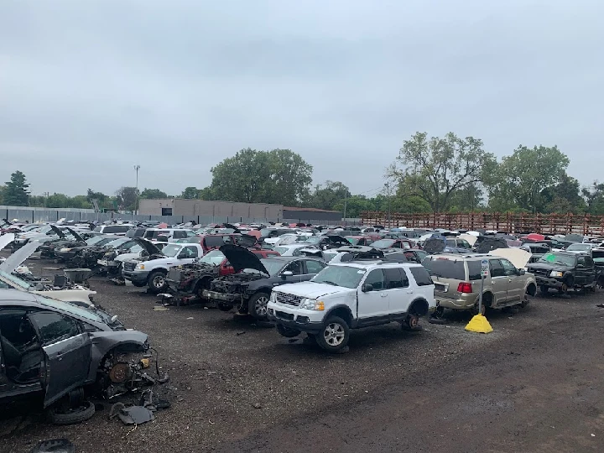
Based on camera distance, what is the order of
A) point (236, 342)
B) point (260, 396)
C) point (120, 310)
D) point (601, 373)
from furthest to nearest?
point (120, 310) > point (236, 342) > point (601, 373) > point (260, 396)

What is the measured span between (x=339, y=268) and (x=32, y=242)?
6.15 m

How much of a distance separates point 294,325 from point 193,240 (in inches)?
490

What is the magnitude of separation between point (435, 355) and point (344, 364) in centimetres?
203

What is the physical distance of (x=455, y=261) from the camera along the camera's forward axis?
12.7m

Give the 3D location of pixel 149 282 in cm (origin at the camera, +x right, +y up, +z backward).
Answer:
(-508, -186, -1582)

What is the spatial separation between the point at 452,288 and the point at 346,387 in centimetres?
609

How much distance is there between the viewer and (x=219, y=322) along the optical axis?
38.7ft

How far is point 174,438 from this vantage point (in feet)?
18.2

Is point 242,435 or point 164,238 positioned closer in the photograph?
point 242,435

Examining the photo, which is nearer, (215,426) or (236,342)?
(215,426)

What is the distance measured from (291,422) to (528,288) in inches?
463

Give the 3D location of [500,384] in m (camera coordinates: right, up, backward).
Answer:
(3.21, -2.56, -7.68)

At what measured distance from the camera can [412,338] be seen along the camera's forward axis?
35.1ft

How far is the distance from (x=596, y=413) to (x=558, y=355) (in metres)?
3.14

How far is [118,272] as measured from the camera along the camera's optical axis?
1770 centimetres

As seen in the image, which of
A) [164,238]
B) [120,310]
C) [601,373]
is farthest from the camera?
[164,238]

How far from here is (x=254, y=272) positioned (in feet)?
40.2

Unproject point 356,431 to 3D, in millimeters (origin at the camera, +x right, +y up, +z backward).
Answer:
(676, -2525, -5836)

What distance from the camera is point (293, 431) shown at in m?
5.81

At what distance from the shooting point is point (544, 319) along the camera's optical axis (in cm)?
1316

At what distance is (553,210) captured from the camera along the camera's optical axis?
2697 inches

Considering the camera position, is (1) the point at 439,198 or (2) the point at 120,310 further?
(1) the point at 439,198
